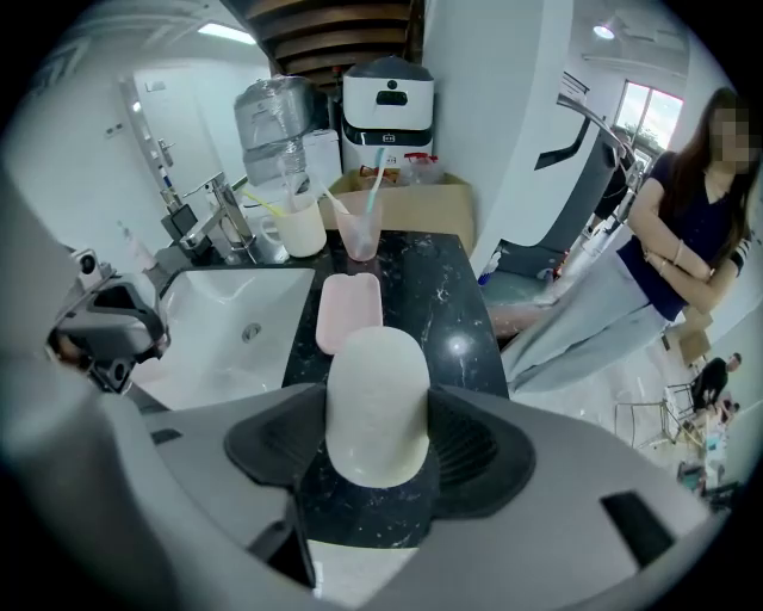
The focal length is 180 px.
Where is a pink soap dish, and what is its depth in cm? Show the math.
Position in the image: (348, 313)
Opposite edges: (318, 313), (382, 313)
Span in the image = 382 − 318 = 64 px
True span ≈ 8.9 cm
Distance = focal length × true span ÷ span in the image = 180 × 8.9 ÷ 64 = 25.0 cm
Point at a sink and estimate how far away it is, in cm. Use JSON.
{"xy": [227, 340], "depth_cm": 38.9}
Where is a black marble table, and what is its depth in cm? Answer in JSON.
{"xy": [447, 304], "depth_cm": 27.2}
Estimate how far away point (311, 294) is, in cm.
28.2
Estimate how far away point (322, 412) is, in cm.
8.3
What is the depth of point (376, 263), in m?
0.32
